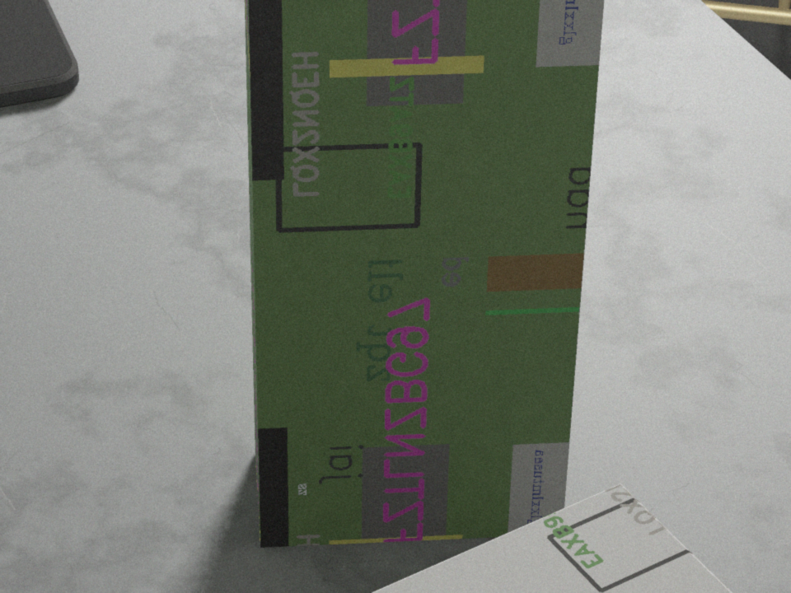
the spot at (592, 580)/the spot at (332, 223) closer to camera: the spot at (592, 580)
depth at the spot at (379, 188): 63 cm
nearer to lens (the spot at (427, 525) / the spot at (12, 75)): the spot at (427, 525)
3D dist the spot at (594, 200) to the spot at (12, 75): 20 cm
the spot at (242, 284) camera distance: 79 cm
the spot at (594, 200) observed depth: 83 cm
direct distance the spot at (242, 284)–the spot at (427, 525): 13 cm
